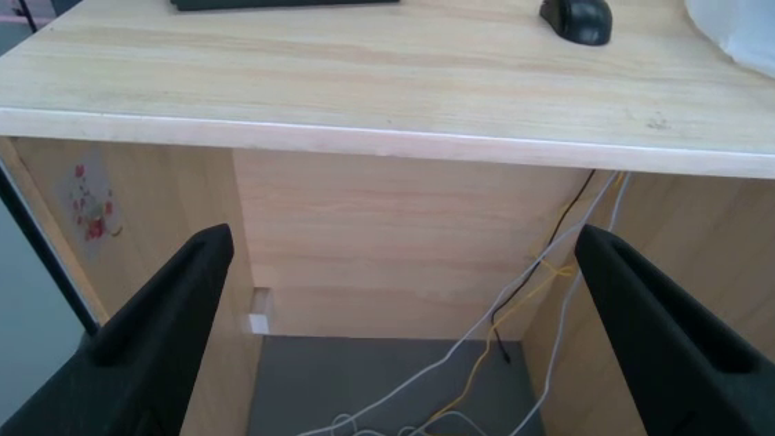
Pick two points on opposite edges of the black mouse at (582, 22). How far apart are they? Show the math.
Real size ≈ 5.4 cm
Endpoints: (549, 22), (611, 22)
Size in the image = 611 − 549 = 62 px
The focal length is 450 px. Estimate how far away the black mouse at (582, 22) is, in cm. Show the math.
Depth = focal length × real size ÷ size in the image = 450 × 5.4 ÷ 62 = 39.2 cm
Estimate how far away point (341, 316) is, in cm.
118.3
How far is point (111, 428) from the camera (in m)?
0.071
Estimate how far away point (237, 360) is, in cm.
97.3
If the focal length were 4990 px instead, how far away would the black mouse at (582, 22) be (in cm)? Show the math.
Depth = focal length × real size ÷ size in the image = 4990 × 5.4 ÷ 62 = 434.6 cm
